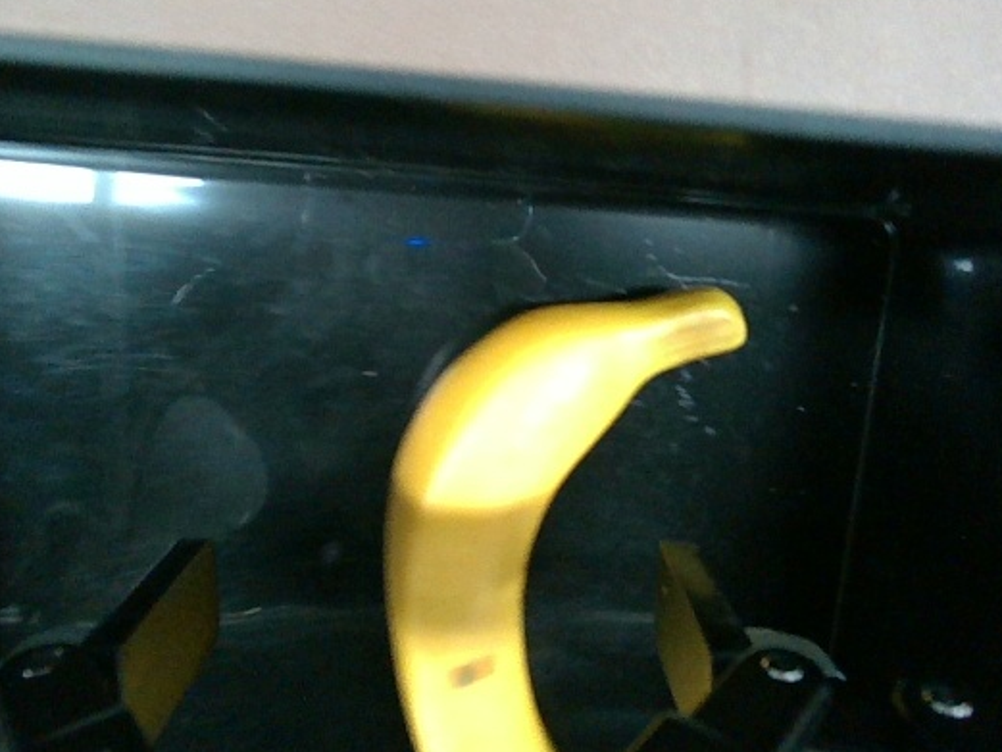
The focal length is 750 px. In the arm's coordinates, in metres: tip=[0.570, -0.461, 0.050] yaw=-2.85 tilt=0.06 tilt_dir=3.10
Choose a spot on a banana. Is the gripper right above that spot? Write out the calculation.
Banana: pixel (497, 489)
Going straight down, the gripper lands at: (436, 565)
Gap right in the picture: about 0.015 m
Gap up in the picture: about 0.018 m
Picture right, in the arm's axes = (cos(yaw), sin(yaw)) = (cos(-2.85), sin(-2.85)) = (-0.958, -0.287)
Picture up, in the arm's axes = (-sin(yaw), cos(yaw)) = (0.287, -0.958)
Move = gap right * picture right + gap up * picture up = 0.015 * (-0.958, -0.287) + 0.018 * (0.287, -0.958) = (-0.009, -0.022) m
New position = tip + move = (0.570, -0.461) + (-0.009, -0.022) = (0.561, -0.483) m
Length of the move = sqrt((-0.009)^2 + (-0.022)^2) = 0.024 m
Lined up (within 0.02 m)? 0.024 >= 0.02, so no
